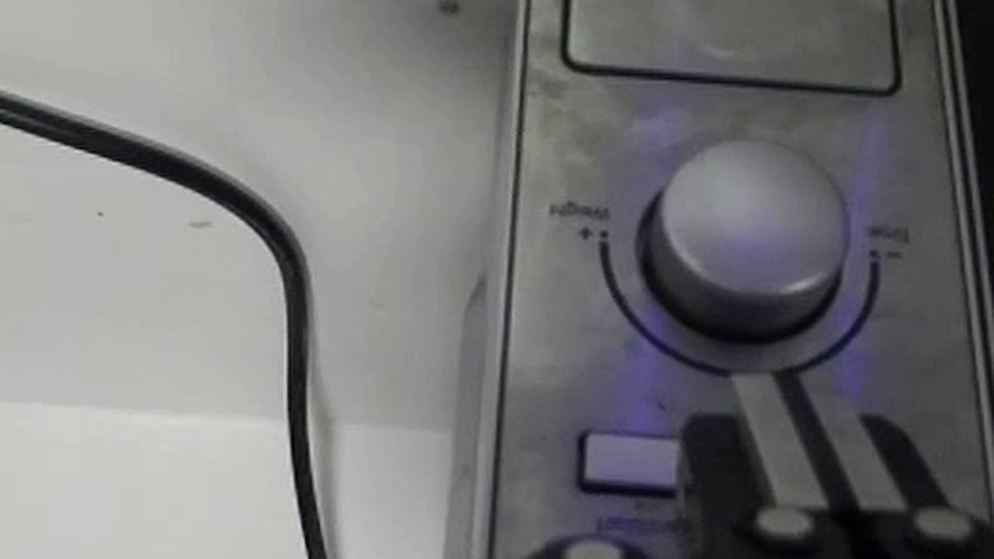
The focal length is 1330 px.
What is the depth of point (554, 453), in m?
0.198
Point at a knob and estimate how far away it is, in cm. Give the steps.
Location: (752, 237)
Edge pixels: (706, 334), (788, 149)
Span in the image = √((788 − 706)² + (334 − 149)²) = 202 px
Actual span ≈ 3.3 cm
Distance from the camera = focal length × actual span / span in the image = 1330 × 3.3 / 202 = 21.7 cm
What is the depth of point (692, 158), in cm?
21.1
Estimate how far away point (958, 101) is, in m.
0.233
